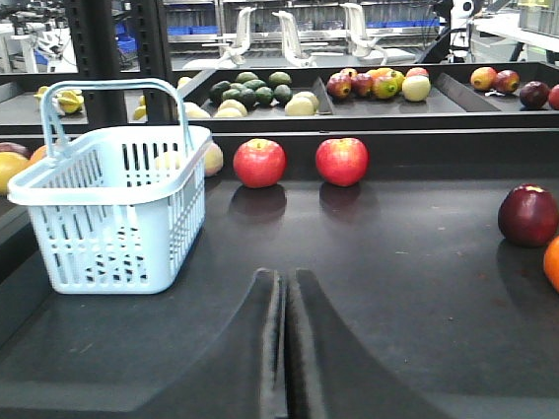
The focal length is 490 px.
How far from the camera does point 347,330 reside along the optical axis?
3.50 inches

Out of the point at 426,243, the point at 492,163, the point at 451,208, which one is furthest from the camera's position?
the point at 492,163

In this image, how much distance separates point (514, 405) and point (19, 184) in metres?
0.566

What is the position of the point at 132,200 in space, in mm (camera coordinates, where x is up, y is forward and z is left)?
(10, 527, 158)

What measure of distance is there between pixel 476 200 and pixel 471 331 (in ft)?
1.186

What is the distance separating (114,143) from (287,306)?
0.735 metres

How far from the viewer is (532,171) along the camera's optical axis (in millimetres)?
951

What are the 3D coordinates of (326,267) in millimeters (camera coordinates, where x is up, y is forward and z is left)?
(-78, 658, -63)

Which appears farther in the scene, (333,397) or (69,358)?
(69,358)

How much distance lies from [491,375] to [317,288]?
437mm

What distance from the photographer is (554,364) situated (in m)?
0.482

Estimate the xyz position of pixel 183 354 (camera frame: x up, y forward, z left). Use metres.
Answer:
(-0.150, 0.517, 0.099)

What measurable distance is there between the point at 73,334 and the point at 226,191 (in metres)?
0.422

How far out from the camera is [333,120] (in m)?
1.090

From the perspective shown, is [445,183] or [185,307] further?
[445,183]

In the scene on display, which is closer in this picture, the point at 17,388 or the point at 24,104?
the point at 17,388

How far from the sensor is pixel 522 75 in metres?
1.667

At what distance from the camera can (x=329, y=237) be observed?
737 mm

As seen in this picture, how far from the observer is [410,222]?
77.1cm

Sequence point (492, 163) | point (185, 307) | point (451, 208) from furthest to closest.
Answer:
point (492, 163)
point (451, 208)
point (185, 307)

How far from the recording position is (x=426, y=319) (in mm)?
551

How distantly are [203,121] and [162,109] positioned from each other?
107 mm

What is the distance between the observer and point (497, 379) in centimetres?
46.9
